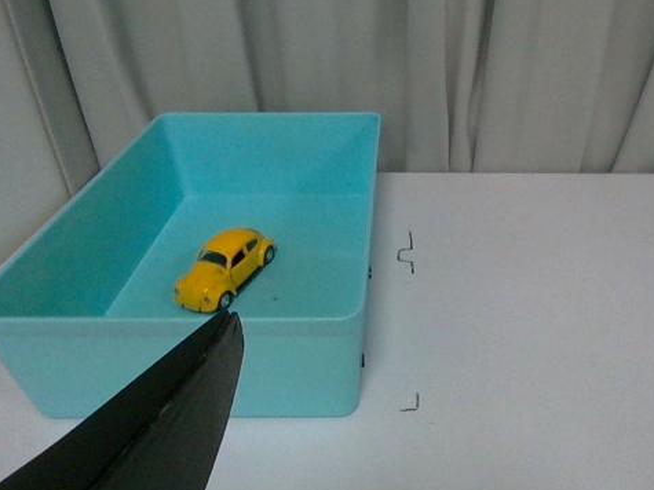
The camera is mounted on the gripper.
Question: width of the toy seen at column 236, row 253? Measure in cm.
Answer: Somewhere near 4.5 cm.

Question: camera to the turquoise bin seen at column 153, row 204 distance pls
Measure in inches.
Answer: Its depth is about 22.1 in.

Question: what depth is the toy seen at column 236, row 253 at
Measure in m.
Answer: It's 0.465 m away.

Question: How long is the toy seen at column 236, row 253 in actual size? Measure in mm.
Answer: Probably 86 mm.

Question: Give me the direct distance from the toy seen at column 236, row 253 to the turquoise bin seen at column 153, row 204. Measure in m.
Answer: It's about 0.155 m.

